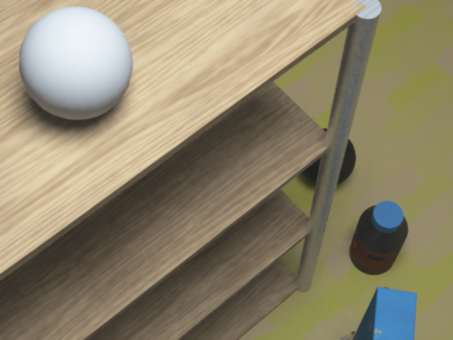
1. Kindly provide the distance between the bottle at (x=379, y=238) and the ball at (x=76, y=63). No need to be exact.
50 cm.
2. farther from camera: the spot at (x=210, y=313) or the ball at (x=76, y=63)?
The spot at (x=210, y=313).
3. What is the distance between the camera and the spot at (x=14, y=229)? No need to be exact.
40 cm.
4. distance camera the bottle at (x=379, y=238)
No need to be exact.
82 cm.
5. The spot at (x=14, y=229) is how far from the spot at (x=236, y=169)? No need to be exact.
22 cm.
